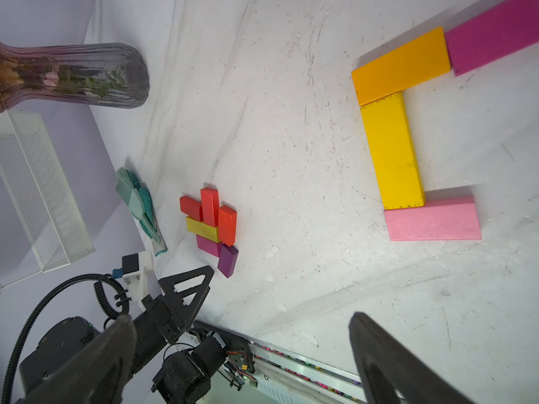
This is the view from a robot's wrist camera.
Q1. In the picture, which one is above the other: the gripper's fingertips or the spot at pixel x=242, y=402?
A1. The gripper's fingertips

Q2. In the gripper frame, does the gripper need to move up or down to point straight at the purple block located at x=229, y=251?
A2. Down

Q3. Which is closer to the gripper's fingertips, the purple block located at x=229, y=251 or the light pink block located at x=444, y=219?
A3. The light pink block

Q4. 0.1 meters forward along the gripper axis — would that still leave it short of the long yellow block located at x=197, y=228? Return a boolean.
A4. True

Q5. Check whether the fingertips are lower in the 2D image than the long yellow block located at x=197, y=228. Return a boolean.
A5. True

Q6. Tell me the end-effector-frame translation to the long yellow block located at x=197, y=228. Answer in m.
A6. Left by 0.083 meters; down by 0.154 meters; forward by 0.301 meters

